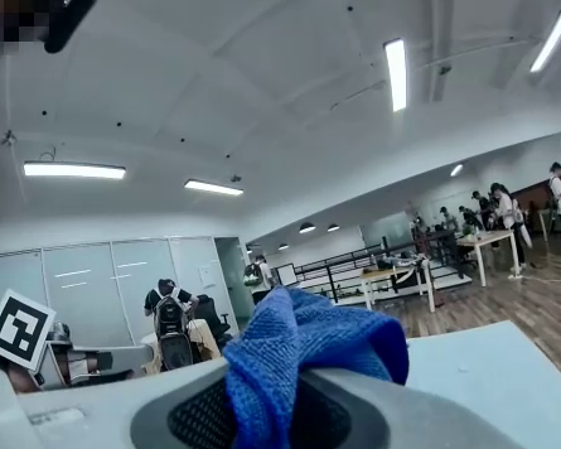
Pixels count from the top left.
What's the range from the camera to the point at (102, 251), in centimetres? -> approximately 224.4 centimetres
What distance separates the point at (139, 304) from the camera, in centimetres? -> approximately 238.2 centimetres
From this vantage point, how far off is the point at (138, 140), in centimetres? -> approximately 243.9 centimetres
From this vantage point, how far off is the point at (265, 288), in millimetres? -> approximately 3282 millimetres
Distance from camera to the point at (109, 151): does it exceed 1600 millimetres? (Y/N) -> Y
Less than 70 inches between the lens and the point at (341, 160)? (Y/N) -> N
